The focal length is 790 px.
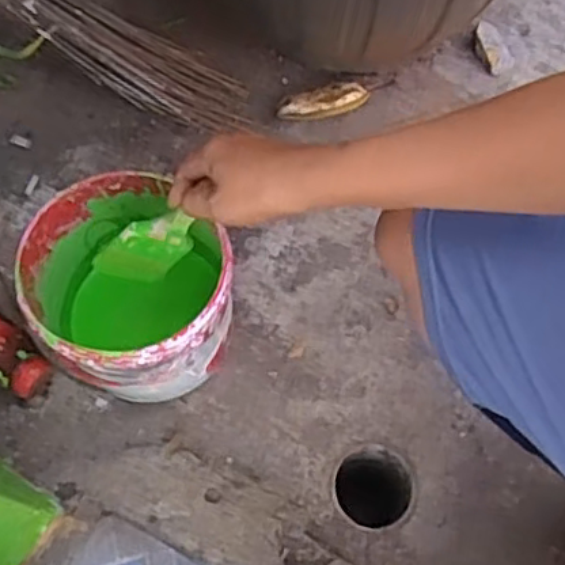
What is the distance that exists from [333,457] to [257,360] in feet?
0.412

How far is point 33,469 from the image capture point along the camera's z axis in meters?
0.800

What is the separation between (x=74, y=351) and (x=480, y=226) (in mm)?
342

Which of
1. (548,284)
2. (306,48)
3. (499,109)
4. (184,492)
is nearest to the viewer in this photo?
(499,109)

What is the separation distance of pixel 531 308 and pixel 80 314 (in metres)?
0.473

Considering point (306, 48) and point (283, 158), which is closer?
point (283, 158)

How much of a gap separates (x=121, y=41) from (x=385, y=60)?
0.301 meters

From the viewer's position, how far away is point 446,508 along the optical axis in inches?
31.44

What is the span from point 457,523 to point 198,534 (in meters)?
0.254

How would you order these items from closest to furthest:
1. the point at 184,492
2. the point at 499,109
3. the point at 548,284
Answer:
the point at 499,109 → the point at 548,284 → the point at 184,492

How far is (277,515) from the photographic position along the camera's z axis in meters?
0.777

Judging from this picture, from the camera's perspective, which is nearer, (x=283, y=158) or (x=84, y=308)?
(x=283, y=158)

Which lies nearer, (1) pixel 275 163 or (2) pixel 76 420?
(1) pixel 275 163

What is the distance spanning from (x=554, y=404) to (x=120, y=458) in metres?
0.449

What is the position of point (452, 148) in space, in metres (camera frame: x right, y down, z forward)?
(0.105, -0.082, 0.476)

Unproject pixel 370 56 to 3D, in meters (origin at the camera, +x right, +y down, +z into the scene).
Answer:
(0.099, -0.256, 0.870)

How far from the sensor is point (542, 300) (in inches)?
20.38

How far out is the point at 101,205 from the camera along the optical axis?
76.4 cm

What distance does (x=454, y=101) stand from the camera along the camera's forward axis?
0.938m

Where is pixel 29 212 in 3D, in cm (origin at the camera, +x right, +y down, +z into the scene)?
(-28.6, -8.0, 89.3)

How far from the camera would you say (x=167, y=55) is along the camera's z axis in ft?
2.989

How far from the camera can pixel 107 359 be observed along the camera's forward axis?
0.655 metres

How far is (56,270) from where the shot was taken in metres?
0.793
